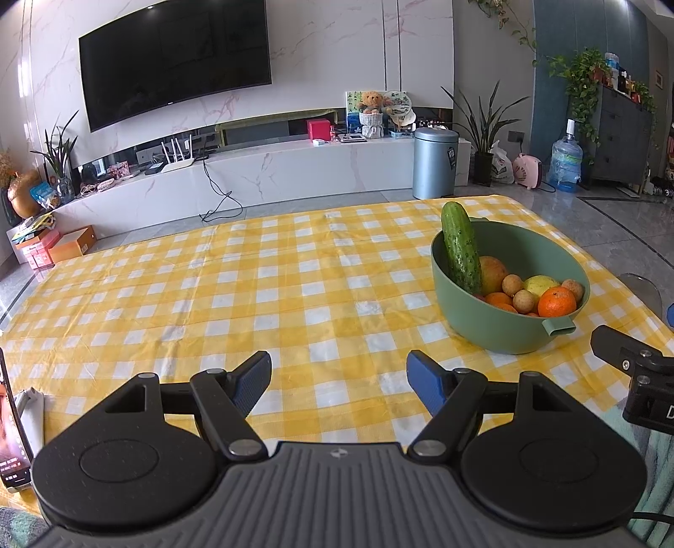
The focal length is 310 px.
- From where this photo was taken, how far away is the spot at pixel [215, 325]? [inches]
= 14.4
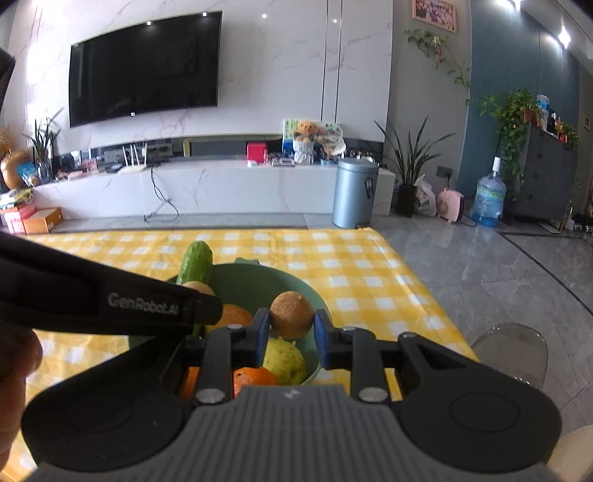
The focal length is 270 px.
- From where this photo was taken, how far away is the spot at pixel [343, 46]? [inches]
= 59.6
